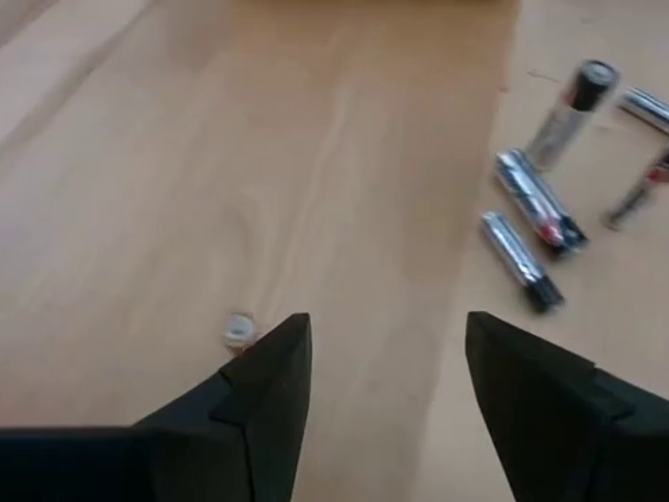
Next, the distance between the upright battery at column 239, row 331 and the spot at column 602, row 177. [mm] Roughly is fine. Leave out the unit. 171
What's the range from the camera to the spot at column 501, row 423? [mm] Roughly is fine. Leave out the unit. 87
For this image, determine the depth of the spot at column 602, row 177. [mm] Roughly is fine. Leave out the unit. 201
